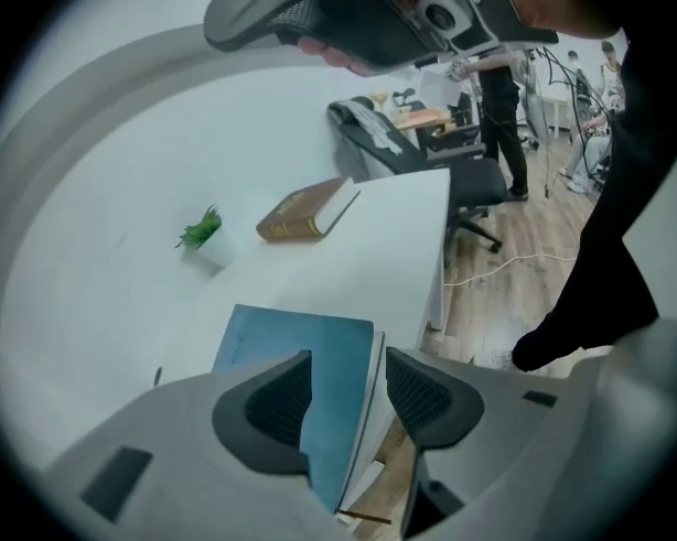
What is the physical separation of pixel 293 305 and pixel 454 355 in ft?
2.918

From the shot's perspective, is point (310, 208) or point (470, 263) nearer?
point (310, 208)

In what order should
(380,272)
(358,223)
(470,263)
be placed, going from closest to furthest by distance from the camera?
(380,272), (358,223), (470,263)

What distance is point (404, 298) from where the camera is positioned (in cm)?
15.8

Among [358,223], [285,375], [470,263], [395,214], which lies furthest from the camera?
[470,263]

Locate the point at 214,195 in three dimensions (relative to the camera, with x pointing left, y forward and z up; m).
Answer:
(0.407, 0.447, 0.244)

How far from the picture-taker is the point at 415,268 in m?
0.174

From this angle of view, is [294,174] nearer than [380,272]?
No

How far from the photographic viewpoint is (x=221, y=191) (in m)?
0.460

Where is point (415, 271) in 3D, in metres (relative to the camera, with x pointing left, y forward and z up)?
(-0.083, 0.171, -0.001)

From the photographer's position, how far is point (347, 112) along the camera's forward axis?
71.2 cm

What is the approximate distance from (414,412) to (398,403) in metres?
0.014

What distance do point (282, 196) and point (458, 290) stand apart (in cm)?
108.5

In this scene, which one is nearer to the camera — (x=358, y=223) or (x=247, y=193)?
(x=358, y=223)

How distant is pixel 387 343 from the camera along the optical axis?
13.8 cm

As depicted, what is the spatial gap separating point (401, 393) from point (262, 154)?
776 millimetres

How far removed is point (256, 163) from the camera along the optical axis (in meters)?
0.533

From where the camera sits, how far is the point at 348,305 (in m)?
0.182

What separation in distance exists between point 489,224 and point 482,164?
1.875 feet

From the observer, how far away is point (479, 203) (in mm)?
605

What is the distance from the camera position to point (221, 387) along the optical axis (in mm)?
49

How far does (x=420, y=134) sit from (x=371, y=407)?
2467 mm

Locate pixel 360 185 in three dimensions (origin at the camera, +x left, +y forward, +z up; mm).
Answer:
(-53, 384, 211)
